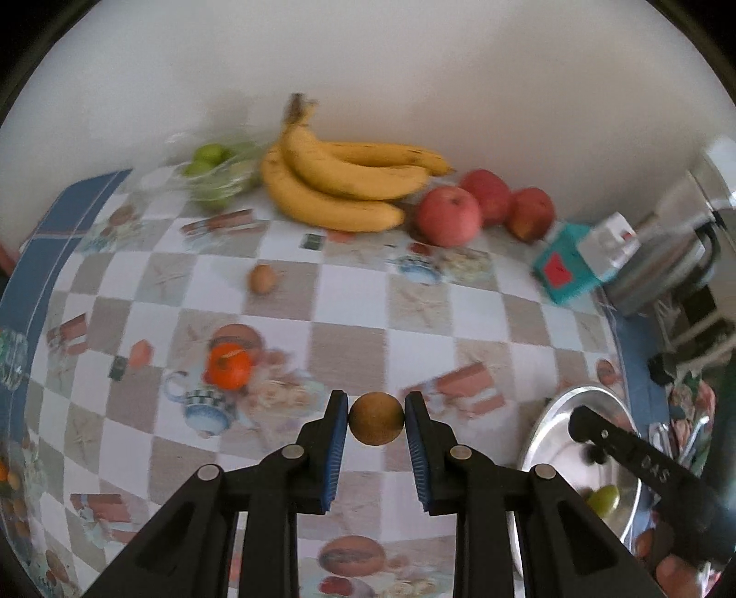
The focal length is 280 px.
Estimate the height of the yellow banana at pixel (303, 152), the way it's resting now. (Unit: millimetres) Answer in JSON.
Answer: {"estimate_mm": 83}
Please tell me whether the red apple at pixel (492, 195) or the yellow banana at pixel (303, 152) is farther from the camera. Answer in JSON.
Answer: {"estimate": "red apple"}
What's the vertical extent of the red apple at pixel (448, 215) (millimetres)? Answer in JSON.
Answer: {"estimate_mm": 56}
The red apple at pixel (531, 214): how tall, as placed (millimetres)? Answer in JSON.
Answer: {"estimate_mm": 63}
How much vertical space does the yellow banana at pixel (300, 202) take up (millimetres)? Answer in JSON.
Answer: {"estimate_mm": 53}
